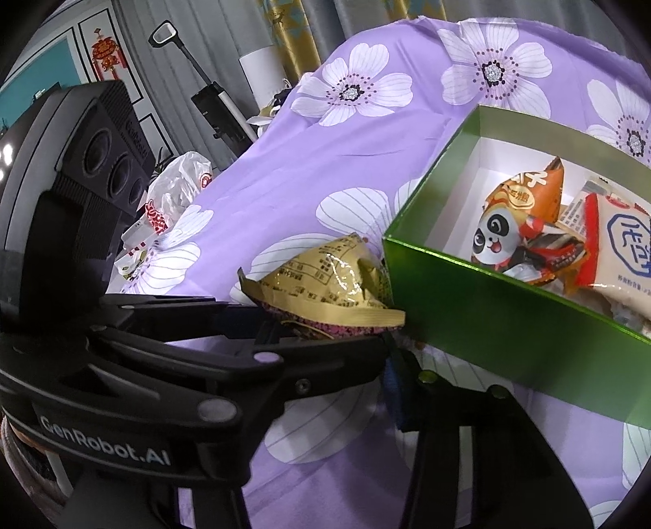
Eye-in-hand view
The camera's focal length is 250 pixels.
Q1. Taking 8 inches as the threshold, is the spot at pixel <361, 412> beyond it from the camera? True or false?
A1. False.

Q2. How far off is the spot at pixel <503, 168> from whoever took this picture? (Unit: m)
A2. 0.185 meters.

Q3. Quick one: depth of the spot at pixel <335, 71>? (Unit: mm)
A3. 419 millimeters.

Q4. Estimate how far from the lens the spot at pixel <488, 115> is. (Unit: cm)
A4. 15.9 centimeters.

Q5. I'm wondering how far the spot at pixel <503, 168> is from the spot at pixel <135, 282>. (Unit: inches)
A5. 16.6 inches.

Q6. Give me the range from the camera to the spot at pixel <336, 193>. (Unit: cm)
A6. 23.3 centimeters.

